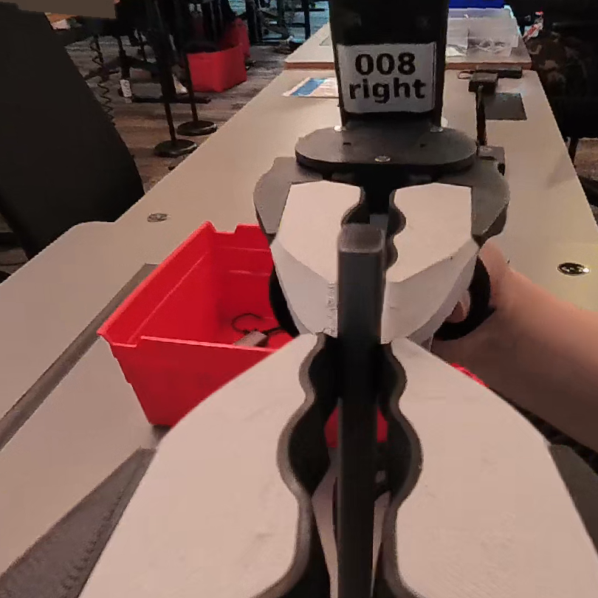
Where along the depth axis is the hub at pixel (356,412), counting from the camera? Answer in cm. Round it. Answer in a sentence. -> The distance from the camera to the hub at pixel (356,412) is 13 centimetres.
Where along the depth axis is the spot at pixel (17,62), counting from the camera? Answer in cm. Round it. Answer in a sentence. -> The distance from the camera to the spot at pixel (17,62) is 113 centimetres.
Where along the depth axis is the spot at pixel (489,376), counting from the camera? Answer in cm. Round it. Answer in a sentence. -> The distance from the camera to the spot at pixel (489,376) is 35 centimetres.
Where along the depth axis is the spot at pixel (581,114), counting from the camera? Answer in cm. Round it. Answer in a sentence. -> The distance from the camera to the spot at pixel (581,114) is 203 centimetres.
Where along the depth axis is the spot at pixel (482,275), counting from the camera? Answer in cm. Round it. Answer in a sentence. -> The distance from the camera to the spot at pixel (482,275) is 22 centimetres.
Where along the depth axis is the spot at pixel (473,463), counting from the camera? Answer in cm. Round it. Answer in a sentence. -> The distance from the camera to the spot at pixel (473,463) is 9 centimetres.
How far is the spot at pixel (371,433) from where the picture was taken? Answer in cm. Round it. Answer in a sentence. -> Relative to the camera, the spot at pixel (371,433) sits at a depth of 13 centimetres.
